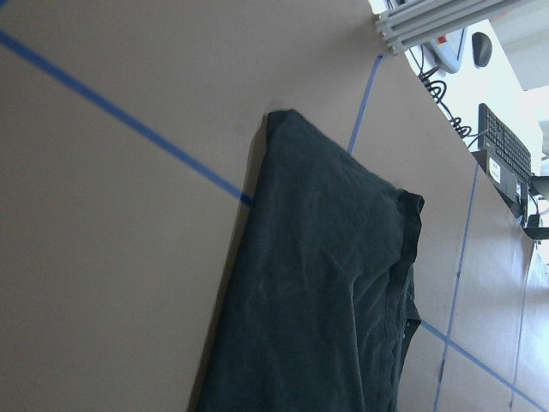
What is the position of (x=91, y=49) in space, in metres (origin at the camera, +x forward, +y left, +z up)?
(0.329, 0.152, 0.131)

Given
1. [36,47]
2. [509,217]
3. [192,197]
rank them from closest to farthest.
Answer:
[36,47] < [192,197] < [509,217]

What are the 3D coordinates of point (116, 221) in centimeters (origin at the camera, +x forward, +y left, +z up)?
(33.3, 13.2, -1.1)

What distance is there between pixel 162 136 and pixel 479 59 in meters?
1.188

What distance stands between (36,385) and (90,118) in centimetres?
20.5

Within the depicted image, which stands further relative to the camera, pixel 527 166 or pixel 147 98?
pixel 527 166

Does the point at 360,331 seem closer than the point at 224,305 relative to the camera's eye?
No

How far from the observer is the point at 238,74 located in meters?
0.433

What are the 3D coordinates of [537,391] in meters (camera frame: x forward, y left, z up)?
(1.069, -0.709, -0.496)

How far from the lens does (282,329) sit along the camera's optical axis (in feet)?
1.466

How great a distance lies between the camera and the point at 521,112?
1499 mm

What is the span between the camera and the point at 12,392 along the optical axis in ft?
0.903

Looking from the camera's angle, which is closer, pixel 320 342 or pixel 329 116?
pixel 320 342

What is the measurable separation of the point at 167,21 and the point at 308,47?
20.1 cm

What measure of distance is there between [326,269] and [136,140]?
0.912 feet

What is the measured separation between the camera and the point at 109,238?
1.076 feet

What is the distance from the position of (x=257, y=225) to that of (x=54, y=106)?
21.3 centimetres

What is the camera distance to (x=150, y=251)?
1.153 feet

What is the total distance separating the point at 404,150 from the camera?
0.664m

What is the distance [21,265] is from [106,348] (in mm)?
93

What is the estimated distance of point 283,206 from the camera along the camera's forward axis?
1.468 feet

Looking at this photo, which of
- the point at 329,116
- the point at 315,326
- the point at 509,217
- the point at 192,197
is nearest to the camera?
the point at 192,197

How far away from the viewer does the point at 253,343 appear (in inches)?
16.42
